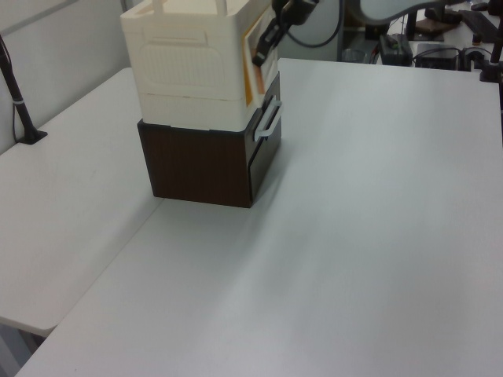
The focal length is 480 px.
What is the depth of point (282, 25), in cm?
88.5
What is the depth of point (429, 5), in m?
0.74
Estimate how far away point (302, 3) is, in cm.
85.5
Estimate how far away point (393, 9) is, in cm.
73.7
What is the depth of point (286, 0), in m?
0.85
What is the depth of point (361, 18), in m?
0.77
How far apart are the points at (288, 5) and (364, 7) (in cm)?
16.6
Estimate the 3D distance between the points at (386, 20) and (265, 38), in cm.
22.7
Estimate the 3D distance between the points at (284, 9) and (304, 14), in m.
0.04
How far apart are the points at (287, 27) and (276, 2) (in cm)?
6.9
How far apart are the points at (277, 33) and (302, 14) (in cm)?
5.7
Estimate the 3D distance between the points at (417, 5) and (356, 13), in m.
0.09
